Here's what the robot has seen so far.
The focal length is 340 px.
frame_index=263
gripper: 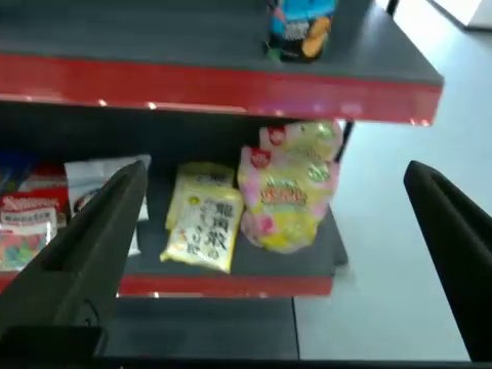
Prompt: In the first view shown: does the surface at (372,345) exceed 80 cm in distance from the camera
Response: yes

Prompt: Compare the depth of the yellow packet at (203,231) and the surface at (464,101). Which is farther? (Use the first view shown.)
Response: The surface at (464,101) is the more distant one.

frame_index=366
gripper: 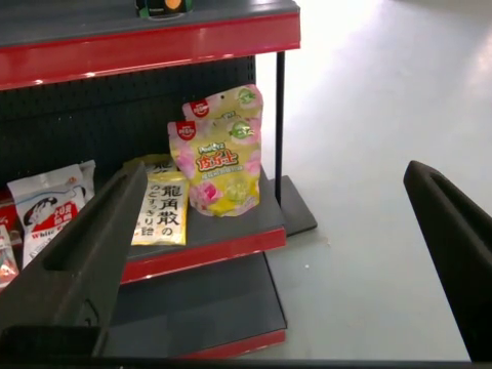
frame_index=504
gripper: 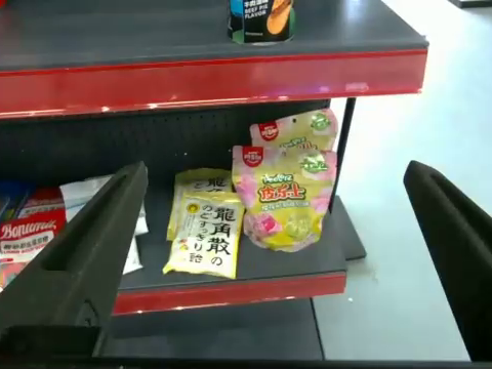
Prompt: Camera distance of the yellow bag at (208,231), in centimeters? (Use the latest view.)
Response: That's 64 cm.

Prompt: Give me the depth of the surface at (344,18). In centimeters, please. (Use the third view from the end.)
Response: 43 cm from the camera.

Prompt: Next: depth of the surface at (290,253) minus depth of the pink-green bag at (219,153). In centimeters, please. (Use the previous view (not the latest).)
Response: 58 cm behind.

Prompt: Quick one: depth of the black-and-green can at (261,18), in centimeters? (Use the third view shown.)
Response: Roughly 29 cm.

